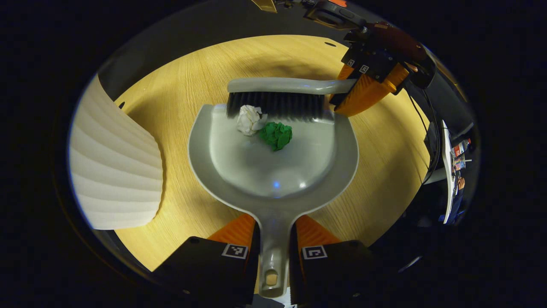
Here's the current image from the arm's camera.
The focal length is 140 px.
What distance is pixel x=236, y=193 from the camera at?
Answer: ~14.1 centimeters
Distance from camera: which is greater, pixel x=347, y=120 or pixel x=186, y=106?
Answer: Pixel x=186, y=106
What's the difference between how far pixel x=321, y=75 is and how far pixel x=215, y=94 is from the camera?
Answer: ~4.0 centimeters
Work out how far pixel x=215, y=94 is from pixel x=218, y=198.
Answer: ~18.1 centimeters
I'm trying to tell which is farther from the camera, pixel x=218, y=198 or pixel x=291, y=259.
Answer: Pixel x=218, y=198
